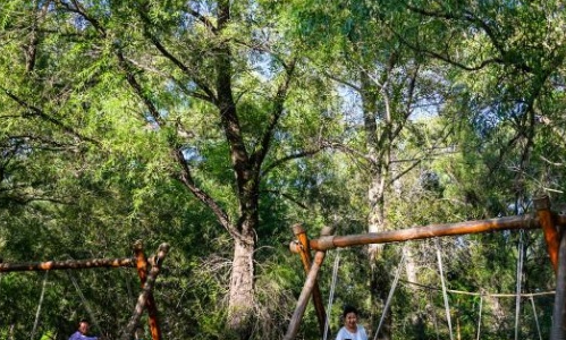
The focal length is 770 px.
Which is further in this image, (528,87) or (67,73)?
(67,73)

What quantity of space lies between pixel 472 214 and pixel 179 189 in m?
5.27

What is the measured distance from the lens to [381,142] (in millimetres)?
13090

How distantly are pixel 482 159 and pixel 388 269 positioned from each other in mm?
3582

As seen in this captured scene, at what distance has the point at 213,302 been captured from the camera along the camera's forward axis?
1167cm

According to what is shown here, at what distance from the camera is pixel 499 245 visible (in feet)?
54.8

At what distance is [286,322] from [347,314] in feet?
8.85

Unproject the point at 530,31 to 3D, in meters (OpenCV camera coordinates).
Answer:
(2.45, -1.38, 7.60)

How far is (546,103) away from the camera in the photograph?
7774 mm

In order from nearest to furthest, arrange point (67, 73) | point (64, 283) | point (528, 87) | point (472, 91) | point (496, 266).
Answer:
1. point (528, 87)
2. point (472, 91)
3. point (67, 73)
4. point (64, 283)
5. point (496, 266)

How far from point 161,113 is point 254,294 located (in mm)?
2765

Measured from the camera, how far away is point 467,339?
52.3 feet

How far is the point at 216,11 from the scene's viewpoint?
10343mm

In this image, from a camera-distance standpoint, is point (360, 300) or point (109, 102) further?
point (360, 300)

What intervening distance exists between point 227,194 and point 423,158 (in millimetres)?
3468

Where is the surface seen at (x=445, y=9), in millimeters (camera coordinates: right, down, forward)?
(1651, -1633, 7826)

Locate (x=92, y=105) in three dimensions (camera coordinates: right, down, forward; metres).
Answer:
(-2.55, -0.86, 10.49)

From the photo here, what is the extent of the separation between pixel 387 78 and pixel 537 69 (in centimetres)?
529

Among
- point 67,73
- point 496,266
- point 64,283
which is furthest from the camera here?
point 496,266

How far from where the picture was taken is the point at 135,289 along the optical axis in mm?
14709

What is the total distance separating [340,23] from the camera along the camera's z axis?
8.12 meters

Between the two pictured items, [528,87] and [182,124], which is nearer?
[528,87]

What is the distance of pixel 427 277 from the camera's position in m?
13.6
